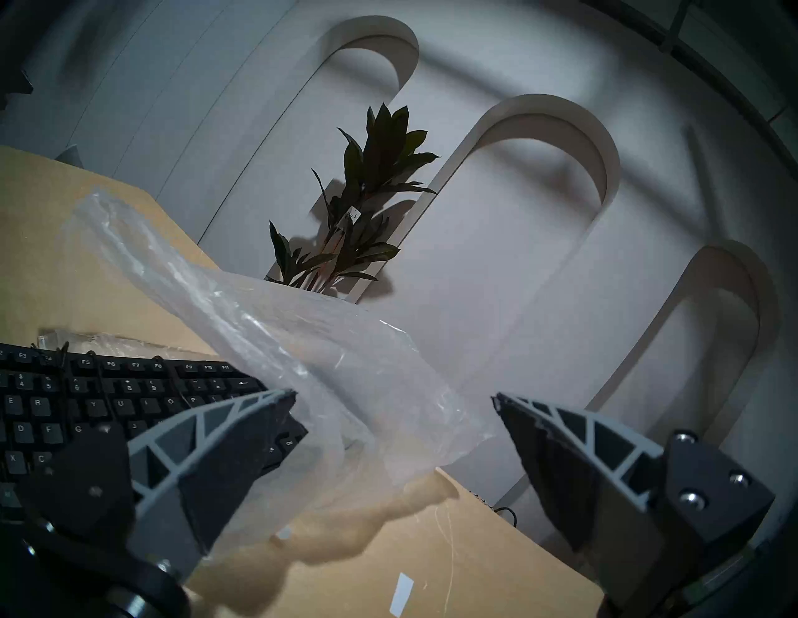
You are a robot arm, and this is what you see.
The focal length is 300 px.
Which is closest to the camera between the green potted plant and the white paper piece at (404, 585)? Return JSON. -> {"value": "white paper piece"}
